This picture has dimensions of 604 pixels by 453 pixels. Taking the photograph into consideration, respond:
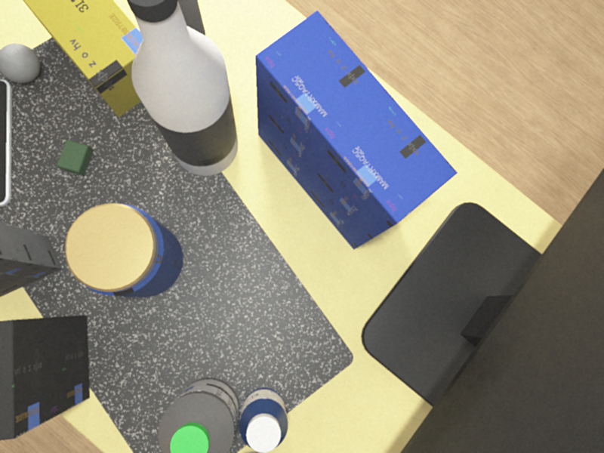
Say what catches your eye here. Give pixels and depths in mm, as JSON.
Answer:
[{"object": "bottle", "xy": [201, 419], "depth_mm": 428}, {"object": "jar", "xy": [122, 252], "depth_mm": 429}, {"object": "monitor", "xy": [524, 349], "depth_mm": 399}, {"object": "box", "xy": [343, 133], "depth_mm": 399}]

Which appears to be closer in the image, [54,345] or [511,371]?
[511,371]

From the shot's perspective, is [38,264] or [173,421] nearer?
[173,421]

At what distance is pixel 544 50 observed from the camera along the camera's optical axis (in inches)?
61.57

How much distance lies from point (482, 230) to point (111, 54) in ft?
1.476

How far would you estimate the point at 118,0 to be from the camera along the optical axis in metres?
0.608

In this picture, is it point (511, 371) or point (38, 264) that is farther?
point (38, 264)

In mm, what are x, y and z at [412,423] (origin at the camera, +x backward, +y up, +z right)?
(-559, -220, 123)

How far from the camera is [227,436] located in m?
0.442

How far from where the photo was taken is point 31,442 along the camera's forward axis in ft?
4.214

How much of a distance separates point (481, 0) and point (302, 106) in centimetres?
144.0

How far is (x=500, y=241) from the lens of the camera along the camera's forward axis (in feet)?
1.928

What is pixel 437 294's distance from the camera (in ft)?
1.879

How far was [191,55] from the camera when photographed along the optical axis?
36.1 cm

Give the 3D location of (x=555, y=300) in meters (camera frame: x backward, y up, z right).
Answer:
(-0.412, -0.060, 0.208)

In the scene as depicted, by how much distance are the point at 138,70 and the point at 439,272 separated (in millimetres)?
385

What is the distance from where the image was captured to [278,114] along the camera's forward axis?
0.462 m

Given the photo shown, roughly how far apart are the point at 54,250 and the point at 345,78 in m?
0.375
